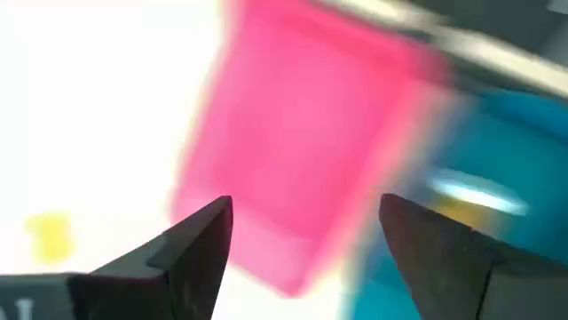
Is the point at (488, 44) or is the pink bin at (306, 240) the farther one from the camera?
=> Farther: the pink bin at (306, 240)
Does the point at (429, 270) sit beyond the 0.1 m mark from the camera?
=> No
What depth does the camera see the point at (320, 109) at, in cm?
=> Its depth is about 23 cm.
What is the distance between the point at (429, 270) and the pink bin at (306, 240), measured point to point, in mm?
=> About 189 mm, straight-line.
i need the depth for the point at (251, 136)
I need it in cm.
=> I'd say 25 cm.
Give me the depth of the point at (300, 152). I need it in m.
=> That's 0.24 m.
